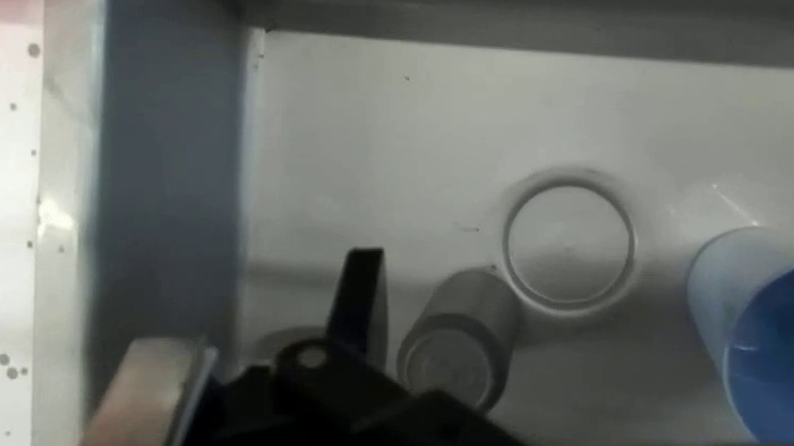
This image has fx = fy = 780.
What's the round drain at [571, 240]'s width? 0.039 m
Length of the straight line joining the small grey cylinder at [462, 338] and the round drain at [571, 240]? 0.066 m
What distance is the round drain at [571, 240] from the camera at? 0.244 m
i need the depth for the small grey cylinder 0.190 m
